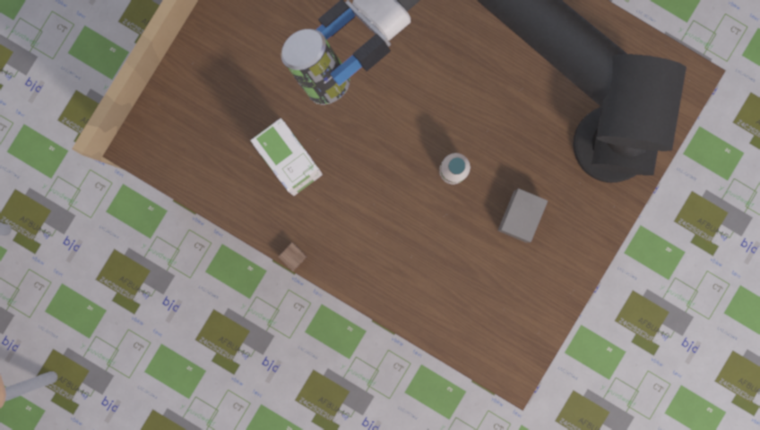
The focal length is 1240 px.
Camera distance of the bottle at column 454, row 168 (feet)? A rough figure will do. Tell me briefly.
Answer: Looks like 7 feet.
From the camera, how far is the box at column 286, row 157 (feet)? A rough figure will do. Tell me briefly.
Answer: Looks like 7 feet.
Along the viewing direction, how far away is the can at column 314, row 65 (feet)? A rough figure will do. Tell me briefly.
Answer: Its depth is about 6 feet.
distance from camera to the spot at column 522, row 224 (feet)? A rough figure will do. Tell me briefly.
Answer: Depth: 7 feet.
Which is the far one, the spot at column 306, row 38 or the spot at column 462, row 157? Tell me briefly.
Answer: The spot at column 462, row 157 is the more distant one.
